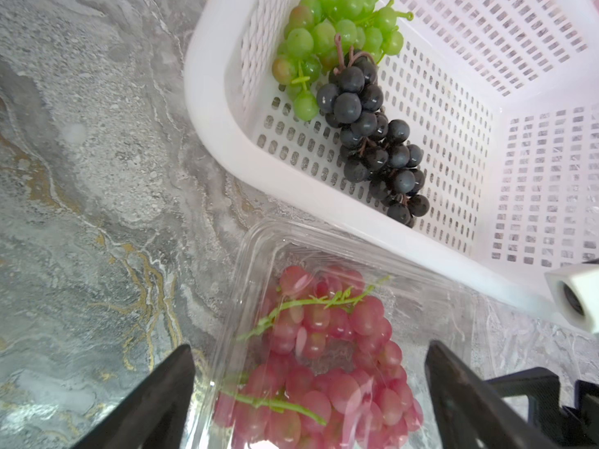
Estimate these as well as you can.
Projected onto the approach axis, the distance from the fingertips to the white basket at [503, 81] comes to 28.9cm.
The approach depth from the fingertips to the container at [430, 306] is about 13.8cm.
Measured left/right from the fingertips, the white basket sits 23.0cm right.
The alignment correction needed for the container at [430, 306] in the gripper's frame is 11.9cm right and 12.6cm down.
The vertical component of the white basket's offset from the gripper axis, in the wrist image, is 5.7cm up.
